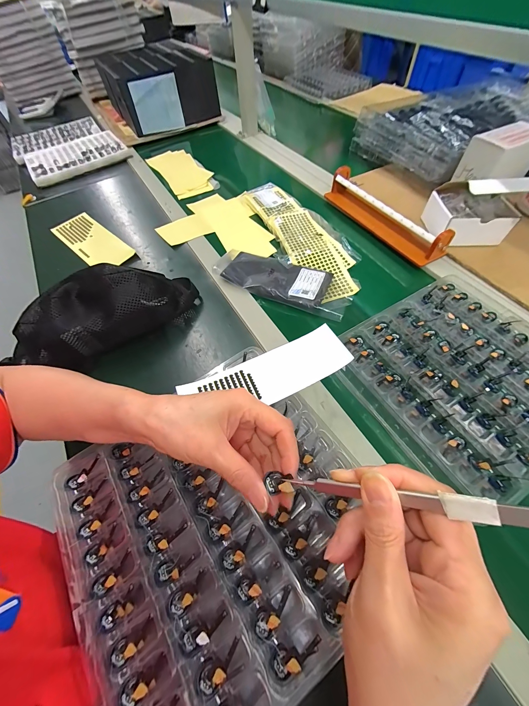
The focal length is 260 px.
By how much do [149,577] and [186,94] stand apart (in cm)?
114.1

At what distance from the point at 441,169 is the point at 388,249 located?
205 mm

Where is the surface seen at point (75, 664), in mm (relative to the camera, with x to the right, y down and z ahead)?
(-144, 237, 198)

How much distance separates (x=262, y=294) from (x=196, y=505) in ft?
1.106

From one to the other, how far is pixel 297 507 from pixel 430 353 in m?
0.276

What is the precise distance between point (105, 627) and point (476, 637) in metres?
0.256

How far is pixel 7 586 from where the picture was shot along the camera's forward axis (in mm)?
193

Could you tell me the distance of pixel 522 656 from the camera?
232mm

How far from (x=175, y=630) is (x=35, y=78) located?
173.7 cm

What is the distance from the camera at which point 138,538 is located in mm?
233

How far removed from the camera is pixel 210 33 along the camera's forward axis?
126.6 cm

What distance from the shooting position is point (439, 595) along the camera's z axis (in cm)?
11.6

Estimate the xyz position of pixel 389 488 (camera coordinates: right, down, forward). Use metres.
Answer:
(0.065, 0.071, 0.136)

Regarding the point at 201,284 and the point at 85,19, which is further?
the point at 85,19

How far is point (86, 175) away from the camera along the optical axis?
0.719 m

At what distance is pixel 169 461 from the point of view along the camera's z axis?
0.873ft

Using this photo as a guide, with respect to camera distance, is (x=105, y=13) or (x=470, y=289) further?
(x=105, y=13)

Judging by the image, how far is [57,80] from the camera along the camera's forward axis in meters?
1.022

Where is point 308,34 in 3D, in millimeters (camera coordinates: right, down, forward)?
(159, -1164, 950)

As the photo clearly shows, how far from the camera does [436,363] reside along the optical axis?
1.161 ft

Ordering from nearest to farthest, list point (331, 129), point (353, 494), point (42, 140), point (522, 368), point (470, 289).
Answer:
1. point (353, 494)
2. point (522, 368)
3. point (470, 289)
4. point (42, 140)
5. point (331, 129)

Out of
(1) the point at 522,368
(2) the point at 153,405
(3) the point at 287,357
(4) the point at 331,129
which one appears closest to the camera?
(2) the point at 153,405
